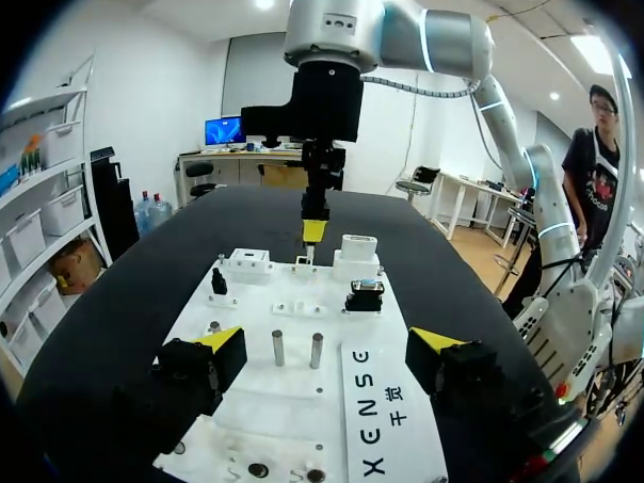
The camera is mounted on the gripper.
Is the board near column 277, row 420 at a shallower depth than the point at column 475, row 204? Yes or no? yes
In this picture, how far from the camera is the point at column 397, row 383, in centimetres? I'd estimate 15.6 centimetres.
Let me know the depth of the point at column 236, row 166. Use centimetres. I'd say 289.5 centimetres.
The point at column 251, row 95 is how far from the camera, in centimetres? Roughly 271.3 centimetres.
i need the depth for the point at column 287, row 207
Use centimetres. Estimated at 58.1 centimetres.
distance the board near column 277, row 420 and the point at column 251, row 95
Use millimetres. Best guess: 3618 millimetres.
